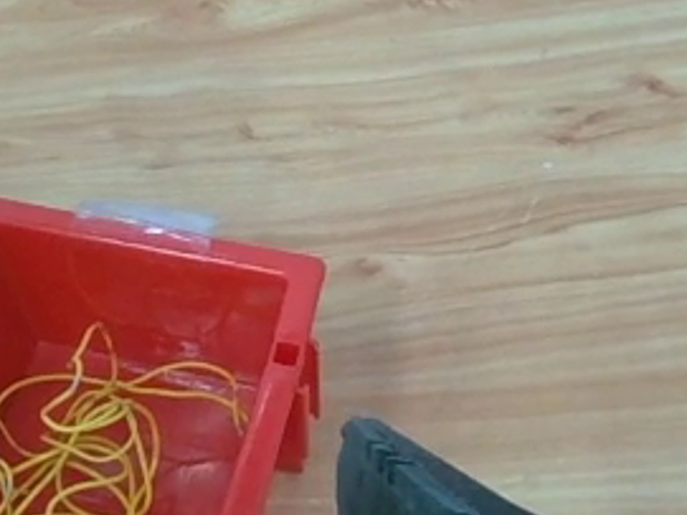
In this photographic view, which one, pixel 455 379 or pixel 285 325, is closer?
pixel 285 325

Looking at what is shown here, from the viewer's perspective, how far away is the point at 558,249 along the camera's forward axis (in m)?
0.431

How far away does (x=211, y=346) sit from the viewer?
37.1 centimetres

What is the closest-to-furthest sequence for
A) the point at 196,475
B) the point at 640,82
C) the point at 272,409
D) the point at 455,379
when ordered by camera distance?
the point at 272,409 → the point at 196,475 → the point at 455,379 → the point at 640,82

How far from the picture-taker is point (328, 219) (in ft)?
1.442

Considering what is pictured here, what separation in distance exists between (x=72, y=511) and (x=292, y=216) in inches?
5.87

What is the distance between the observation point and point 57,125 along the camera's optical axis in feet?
1.532

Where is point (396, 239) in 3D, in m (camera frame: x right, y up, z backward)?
(0.018, 0.006, -0.433)

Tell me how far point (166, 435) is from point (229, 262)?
0.261ft

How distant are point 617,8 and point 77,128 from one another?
0.233m

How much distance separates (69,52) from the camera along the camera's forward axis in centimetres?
49.2

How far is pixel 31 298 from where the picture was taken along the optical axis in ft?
1.219

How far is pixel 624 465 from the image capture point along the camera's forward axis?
38.3 cm

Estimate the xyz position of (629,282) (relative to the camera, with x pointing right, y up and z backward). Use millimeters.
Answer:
(98, -10, -423)

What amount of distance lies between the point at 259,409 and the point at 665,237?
0.631 feet

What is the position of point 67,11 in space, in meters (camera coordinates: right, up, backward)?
(-0.130, 0.117, -0.508)

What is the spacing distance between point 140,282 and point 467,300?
12.8 cm

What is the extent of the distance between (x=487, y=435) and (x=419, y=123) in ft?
0.457

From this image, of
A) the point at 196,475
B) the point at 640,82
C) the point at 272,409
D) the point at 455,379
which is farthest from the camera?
the point at 640,82

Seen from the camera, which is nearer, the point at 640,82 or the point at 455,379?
the point at 455,379

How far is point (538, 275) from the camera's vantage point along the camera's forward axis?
424 millimetres

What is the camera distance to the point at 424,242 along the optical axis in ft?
1.421
